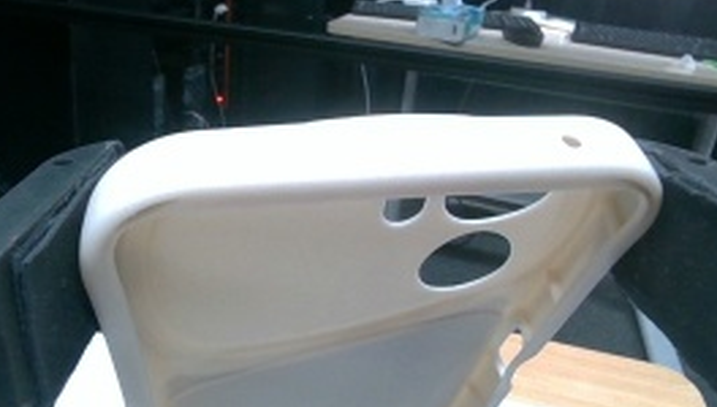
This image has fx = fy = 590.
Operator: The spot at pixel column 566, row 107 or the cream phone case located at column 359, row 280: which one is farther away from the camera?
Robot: spot at pixel column 566, row 107
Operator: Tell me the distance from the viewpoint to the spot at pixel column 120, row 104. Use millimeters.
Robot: 1525
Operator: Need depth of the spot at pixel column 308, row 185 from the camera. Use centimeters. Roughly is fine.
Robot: 7
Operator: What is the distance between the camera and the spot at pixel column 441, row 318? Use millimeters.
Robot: 102
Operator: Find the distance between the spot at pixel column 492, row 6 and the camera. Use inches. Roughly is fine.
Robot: 62
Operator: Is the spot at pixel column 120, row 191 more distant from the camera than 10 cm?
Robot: no
